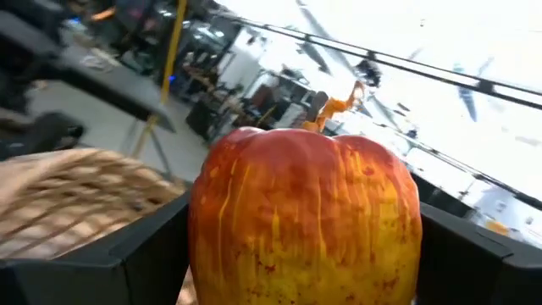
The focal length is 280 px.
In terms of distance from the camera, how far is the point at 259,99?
478.3 centimetres

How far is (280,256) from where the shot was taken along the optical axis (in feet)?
0.22

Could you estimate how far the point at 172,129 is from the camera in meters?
4.12

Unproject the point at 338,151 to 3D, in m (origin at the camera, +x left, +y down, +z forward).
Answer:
(-0.019, -0.001, 0.076)

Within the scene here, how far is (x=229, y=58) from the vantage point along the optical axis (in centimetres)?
484.2

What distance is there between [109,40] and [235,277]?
51.94 inches

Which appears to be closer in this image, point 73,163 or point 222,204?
point 222,204

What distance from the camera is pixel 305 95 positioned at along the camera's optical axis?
4.68 m

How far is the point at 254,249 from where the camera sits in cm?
6.7

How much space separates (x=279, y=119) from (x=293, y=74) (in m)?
0.80

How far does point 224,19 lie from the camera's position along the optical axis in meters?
4.84

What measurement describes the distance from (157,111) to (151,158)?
2199mm

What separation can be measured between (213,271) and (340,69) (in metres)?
4.62

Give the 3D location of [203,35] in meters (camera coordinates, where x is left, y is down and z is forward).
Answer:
(1.159, -2.122, 4.852)

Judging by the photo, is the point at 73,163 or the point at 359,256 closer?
the point at 359,256

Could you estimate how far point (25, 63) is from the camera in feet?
0.92

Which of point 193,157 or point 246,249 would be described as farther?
point 193,157
